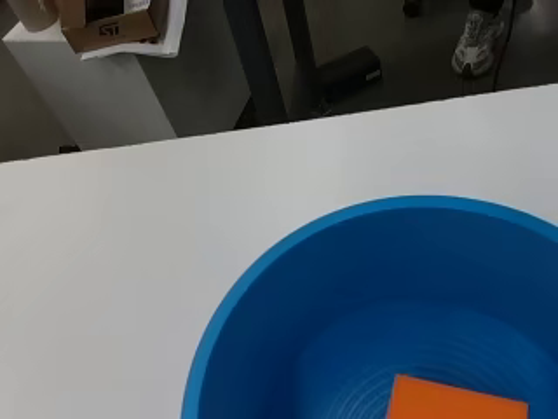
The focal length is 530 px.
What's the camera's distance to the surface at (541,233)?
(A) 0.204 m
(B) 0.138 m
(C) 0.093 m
(A) 0.204 m
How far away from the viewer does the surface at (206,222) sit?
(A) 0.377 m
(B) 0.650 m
(A) 0.377 m
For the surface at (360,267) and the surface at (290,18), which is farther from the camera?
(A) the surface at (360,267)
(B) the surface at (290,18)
(B) the surface at (290,18)
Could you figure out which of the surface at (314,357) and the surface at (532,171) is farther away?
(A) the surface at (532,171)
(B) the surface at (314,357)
(A) the surface at (532,171)
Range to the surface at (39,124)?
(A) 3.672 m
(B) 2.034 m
(B) 2.034 m
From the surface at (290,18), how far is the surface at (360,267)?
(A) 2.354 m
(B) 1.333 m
(B) 1.333 m
